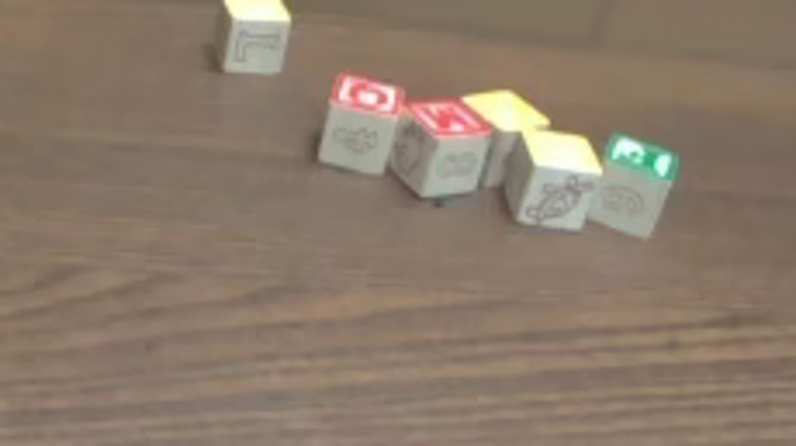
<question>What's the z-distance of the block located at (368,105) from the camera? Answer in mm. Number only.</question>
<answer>472</answer>
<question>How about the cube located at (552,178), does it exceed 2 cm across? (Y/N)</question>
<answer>Y</answer>
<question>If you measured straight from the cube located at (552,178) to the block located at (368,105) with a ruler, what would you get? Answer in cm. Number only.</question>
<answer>8.1</answer>
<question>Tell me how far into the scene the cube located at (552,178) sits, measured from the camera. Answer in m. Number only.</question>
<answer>0.461</answer>
